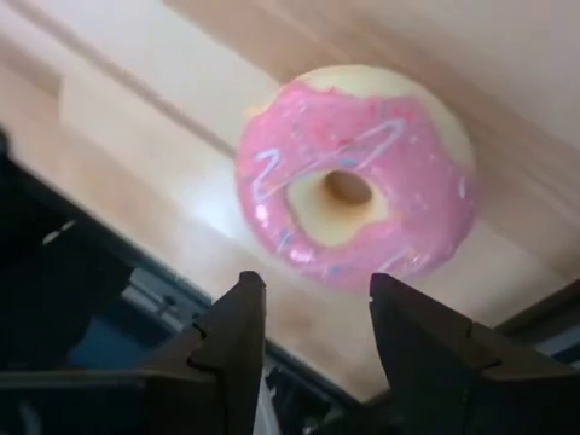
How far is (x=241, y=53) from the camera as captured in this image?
151 mm

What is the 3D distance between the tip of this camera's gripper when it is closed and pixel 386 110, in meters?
0.05

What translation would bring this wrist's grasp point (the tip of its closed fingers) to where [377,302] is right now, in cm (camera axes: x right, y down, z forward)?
(1.4, 0.2, -1.0)

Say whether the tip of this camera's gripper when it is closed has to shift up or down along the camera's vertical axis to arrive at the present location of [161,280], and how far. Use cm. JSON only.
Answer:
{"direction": "down", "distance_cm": 2.2}

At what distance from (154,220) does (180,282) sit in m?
0.05

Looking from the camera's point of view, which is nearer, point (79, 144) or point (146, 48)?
point (146, 48)

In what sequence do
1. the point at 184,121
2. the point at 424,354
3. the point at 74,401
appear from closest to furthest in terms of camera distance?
the point at 74,401
the point at 424,354
the point at 184,121

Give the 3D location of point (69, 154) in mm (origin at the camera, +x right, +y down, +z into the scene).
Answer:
(-128, -37, 222)

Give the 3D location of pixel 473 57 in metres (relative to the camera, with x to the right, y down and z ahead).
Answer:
(0.058, -0.050, 0.124)

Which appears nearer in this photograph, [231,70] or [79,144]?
[231,70]

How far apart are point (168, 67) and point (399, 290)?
0.13 metres

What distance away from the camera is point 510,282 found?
0.17 m

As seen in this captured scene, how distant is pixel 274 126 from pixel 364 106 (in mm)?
29

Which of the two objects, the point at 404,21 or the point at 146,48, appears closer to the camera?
the point at 404,21

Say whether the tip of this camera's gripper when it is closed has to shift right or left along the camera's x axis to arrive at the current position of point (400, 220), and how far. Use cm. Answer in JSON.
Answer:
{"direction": "right", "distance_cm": 2.8}

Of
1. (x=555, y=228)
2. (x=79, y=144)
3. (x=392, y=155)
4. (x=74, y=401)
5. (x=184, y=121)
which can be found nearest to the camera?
(x=74, y=401)

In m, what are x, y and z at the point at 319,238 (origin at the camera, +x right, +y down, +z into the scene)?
(0.010, 0.008, 0.141)

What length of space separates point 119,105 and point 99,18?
0.04 m

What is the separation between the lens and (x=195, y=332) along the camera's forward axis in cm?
7.0

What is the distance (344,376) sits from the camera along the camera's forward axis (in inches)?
9.72

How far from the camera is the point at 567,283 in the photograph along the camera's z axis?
0.16 m

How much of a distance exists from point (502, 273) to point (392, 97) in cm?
9.6

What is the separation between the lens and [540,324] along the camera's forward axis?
0.16m

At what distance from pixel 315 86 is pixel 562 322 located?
0.13 m

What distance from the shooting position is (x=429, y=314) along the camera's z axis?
7.8cm

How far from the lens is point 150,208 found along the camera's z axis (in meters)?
0.22

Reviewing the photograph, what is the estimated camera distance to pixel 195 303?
0.25 m
